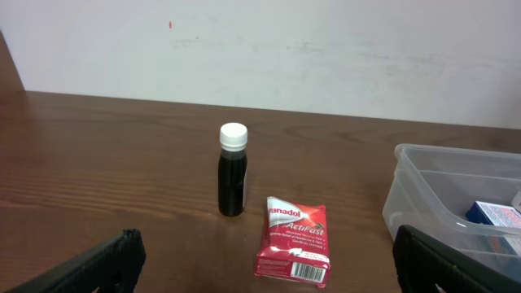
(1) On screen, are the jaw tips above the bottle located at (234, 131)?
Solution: no
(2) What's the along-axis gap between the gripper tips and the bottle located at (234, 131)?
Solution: approx. 0.188 meters
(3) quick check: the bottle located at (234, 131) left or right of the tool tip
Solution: left
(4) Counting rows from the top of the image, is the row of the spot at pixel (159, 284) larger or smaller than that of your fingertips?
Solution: larger
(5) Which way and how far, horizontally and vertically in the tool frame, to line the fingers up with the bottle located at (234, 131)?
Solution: left: 0.030 meters, then down: 0.036 meters
